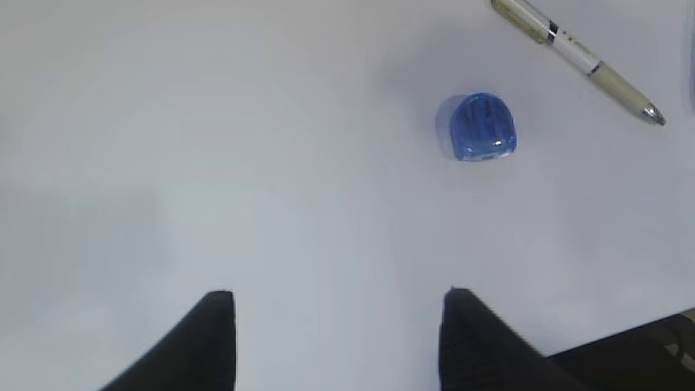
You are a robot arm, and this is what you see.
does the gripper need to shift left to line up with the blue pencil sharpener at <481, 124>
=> no
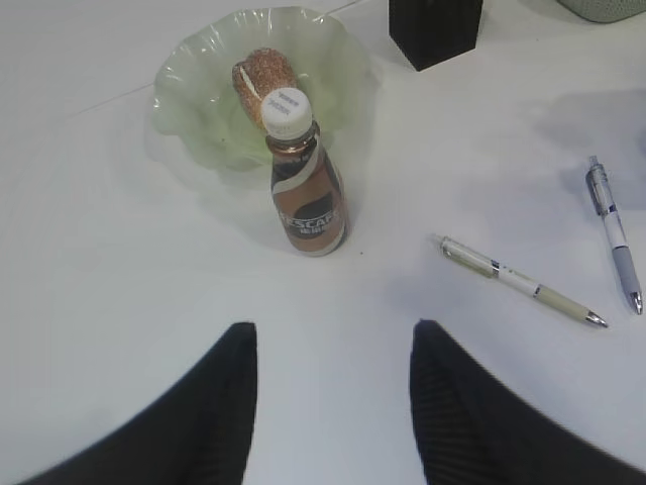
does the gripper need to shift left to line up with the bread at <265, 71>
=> yes
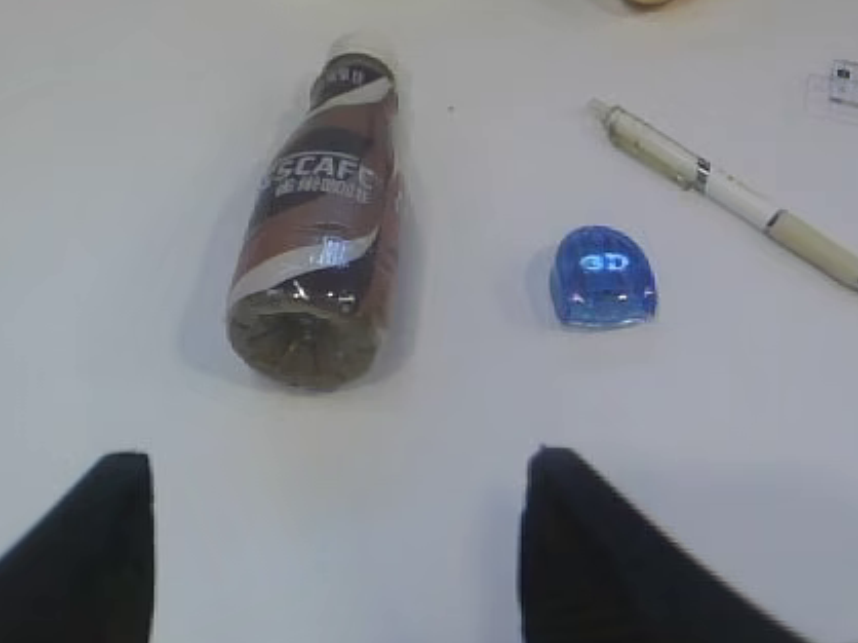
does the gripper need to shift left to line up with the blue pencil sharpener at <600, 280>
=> no
